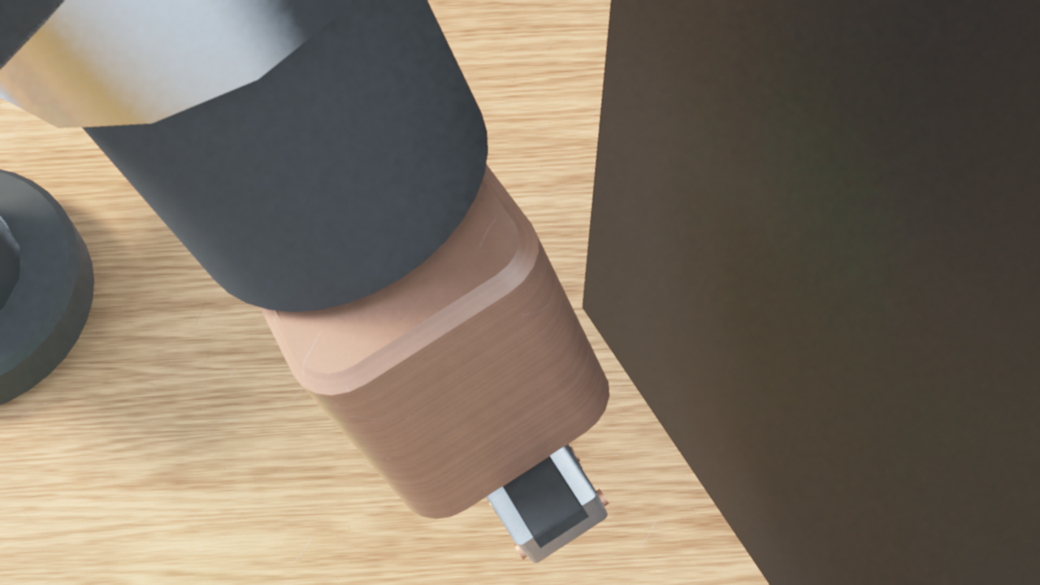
How much distance separates the camera from point (562, 268)? No need to be exact. Use a full sentence. -> The depth at point (562, 268) is 0.69 m.
If I'm looking through this camera, how far away is point (72, 270)? No need to be exact. Use a full sentence. -> The camera sees point (72, 270) at a depth of 0.65 m.
What's the camera depth reading for point (12, 395)? No need to be exact. Use a full sentence. -> From the lens, point (12, 395) is about 0.65 m away.
What is the distance between the camera and point (282, 582)? No need to be exact. Use a full sentence. -> Along the camera's viewing axis, point (282, 582) is 0.61 m out.
